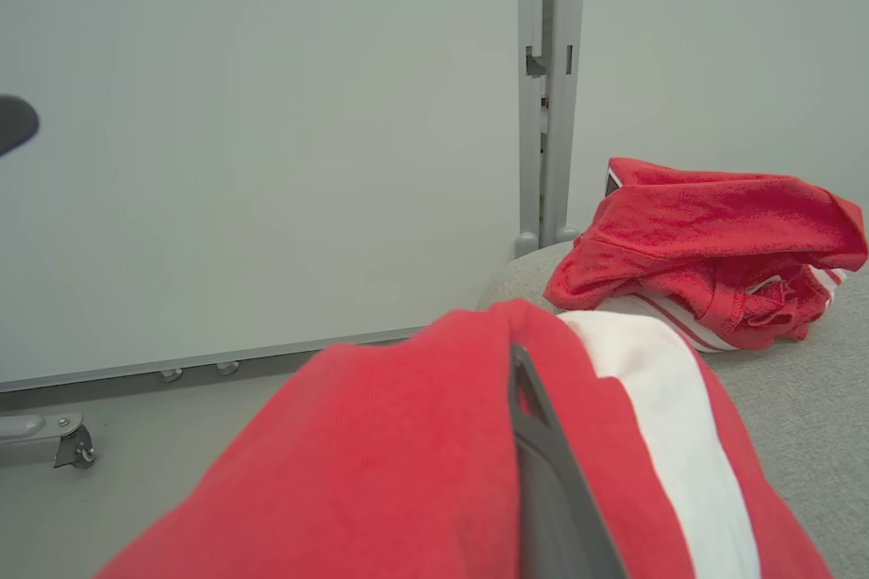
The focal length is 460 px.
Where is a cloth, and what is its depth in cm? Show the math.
Position in the image: (718, 252)
Endpoints: (594, 217), (834, 291)
Apparent span = sqrt((834 - 594)**2 + (291 - 217)**2) = 251 px
True span ~ 14.4 cm
Distance = focal length * true span / apparent span = 460 * 14.4 / 251 = 26.4 cm
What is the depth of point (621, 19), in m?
0.573
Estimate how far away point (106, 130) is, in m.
0.547
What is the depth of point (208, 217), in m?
0.624
